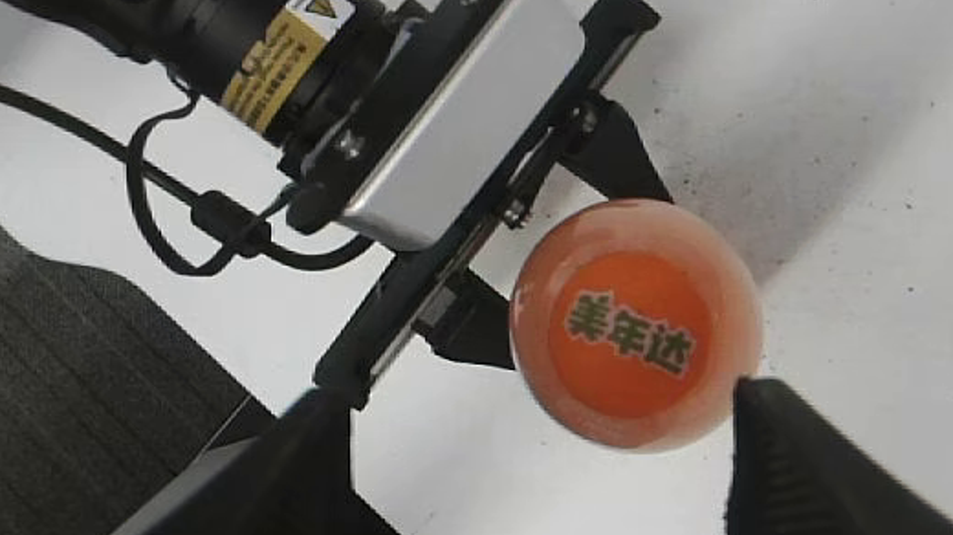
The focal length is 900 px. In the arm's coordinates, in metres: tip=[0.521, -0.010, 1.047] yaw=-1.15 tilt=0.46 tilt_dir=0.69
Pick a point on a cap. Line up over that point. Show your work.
Cap: at (640, 323)
Where the gripper would land: (567, 414)
Error right in the picture ≈ 0.012 m
Error up in the picture ≈ 0.015 m
Picture right, in the arm's axes = (cos(yaw), sin(yaw)) = (cos(-1.15), sin(-1.15)) = (0.408, -0.913)
Picture up, in the arm's axes = (-sin(yaw), cos(yaw)) = (0.913, 0.408)
Move = error right × picture right + error up × picture up = 0.012 × (0.408, -0.913) + 0.015 × (0.913, 0.408) = (0.019, -0.005) m
Target = tip + move = (0.521, -0.010) + (0.019, -0.005) = (0.540, -0.015) m
Distance to move = √(0.019² + (-0.005)²) = 0.01965 m
Lined up already (within 0.02 m)? 0.01965 < 0.02, so yes
